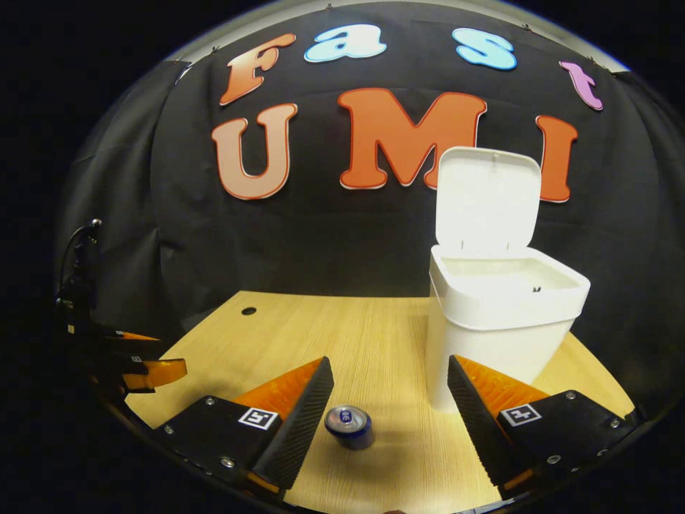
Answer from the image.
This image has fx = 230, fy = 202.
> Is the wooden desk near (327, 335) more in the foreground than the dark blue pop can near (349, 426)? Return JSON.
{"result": false}
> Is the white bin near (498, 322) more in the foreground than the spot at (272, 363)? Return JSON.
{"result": true}
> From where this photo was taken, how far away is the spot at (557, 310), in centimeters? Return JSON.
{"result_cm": 15.9}
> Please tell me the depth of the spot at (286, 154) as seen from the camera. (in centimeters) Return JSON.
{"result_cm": 56.1}
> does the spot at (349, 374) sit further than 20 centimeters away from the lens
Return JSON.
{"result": true}
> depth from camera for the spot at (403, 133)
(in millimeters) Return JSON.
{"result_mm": 476}
